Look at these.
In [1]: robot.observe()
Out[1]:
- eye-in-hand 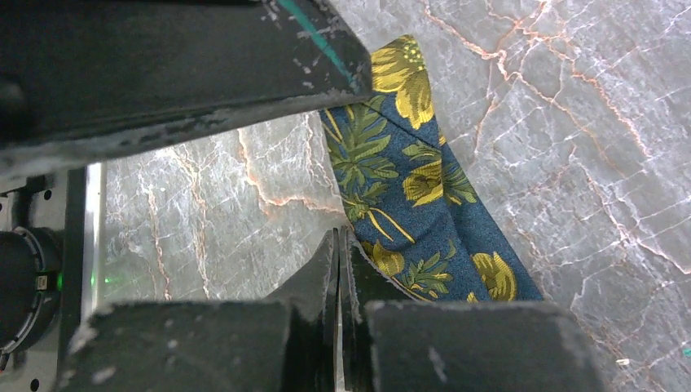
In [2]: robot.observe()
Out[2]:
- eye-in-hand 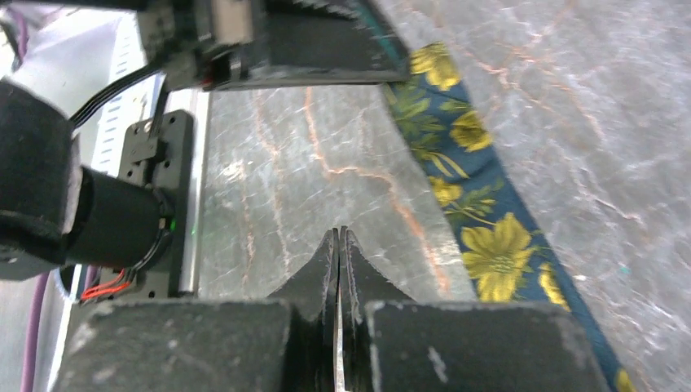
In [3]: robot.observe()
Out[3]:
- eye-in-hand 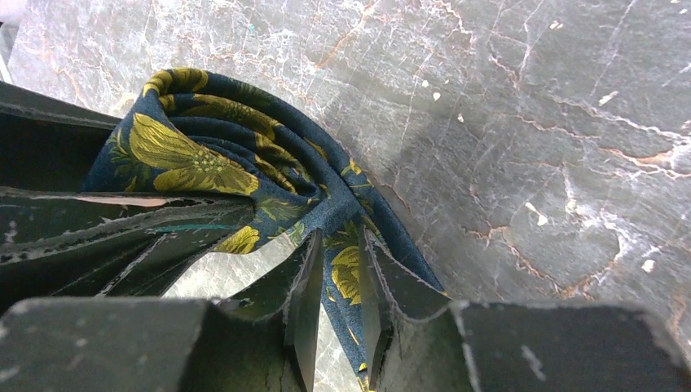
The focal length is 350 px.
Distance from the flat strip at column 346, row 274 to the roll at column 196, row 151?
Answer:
~0.082 m.
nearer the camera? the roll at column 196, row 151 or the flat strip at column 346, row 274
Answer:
The roll.
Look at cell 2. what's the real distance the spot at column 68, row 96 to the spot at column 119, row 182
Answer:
~0.230 m.
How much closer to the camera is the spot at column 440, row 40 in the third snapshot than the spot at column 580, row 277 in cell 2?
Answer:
0.029 m.
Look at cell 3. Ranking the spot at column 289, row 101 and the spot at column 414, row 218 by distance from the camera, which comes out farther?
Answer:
The spot at column 289, row 101.
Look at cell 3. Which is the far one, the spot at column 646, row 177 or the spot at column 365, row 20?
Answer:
The spot at column 365, row 20.
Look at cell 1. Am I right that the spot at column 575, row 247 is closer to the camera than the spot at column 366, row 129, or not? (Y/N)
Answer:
N.
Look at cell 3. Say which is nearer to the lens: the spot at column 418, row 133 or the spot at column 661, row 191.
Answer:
The spot at column 661, row 191.
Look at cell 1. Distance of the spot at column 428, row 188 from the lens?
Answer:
~0.111 m.
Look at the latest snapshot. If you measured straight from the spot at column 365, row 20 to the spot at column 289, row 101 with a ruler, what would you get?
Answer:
~0.053 m.
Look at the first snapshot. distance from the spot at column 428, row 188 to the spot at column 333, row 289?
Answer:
~0.046 m.
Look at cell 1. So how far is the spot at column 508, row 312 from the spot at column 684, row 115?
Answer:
~0.148 m.
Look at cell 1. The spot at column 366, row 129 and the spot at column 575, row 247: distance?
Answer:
~0.094 m.
